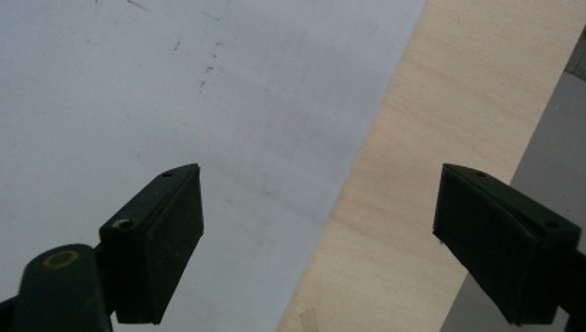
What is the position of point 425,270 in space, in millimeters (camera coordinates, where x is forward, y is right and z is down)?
(233, 99, 78)

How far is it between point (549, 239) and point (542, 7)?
9.39 inches

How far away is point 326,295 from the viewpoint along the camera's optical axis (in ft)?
0.77

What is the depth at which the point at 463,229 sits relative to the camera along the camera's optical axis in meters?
0.09

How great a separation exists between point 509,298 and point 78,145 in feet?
0.83

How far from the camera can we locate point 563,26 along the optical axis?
22.3 centimetres

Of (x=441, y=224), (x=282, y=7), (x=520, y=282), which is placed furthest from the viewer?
(x=282, y=7)

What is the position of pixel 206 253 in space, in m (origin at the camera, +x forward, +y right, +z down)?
(0.221, -0.062, 0.062)

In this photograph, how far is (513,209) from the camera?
7.2 cm

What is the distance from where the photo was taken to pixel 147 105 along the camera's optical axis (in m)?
0.21

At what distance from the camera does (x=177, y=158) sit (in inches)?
8.55

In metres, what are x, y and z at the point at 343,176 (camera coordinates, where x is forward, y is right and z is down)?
(0.217, 0.035, 0.007)

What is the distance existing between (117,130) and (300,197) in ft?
0.45

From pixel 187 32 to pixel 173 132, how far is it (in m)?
0.07

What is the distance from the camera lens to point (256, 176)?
0.22 metres

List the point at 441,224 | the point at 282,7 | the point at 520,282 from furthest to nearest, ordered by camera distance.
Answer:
the point at 282,7, the point at 441,224, the point at 520,282

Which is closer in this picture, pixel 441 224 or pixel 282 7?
pixel 441 224

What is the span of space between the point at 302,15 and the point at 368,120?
3.33 inches

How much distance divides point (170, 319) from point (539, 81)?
1.040 feet

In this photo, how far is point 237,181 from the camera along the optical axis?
21.8cm

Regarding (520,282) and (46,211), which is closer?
(520,282)

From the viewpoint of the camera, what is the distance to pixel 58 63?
8.44 inches

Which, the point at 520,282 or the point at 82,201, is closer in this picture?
the point at 520,282
